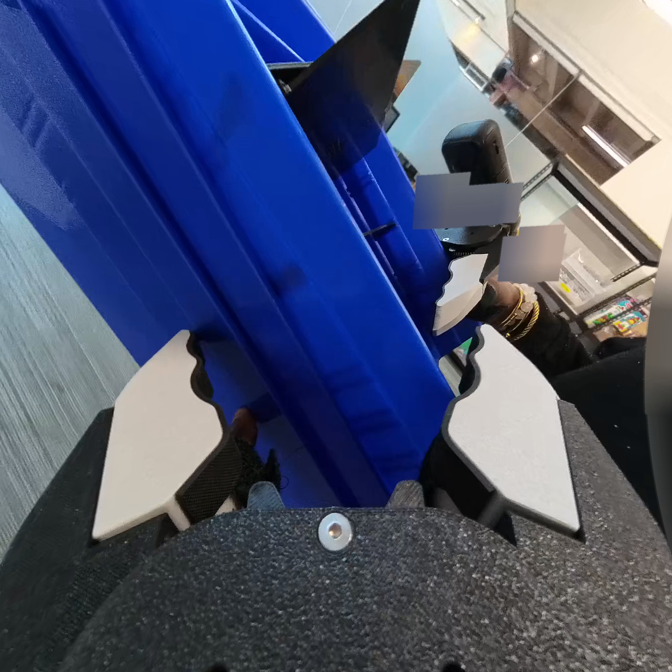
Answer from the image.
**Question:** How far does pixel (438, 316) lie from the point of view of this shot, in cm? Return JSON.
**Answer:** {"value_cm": 21.1}

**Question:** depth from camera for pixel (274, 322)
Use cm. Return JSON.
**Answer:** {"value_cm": 10.9}

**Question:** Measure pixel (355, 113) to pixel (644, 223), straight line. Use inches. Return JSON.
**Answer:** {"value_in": 148.2}

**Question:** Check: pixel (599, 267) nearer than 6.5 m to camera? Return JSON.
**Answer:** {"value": true}

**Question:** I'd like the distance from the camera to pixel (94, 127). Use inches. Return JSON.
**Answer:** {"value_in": 3.9}

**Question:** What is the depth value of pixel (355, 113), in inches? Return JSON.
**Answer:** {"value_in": 6.7}

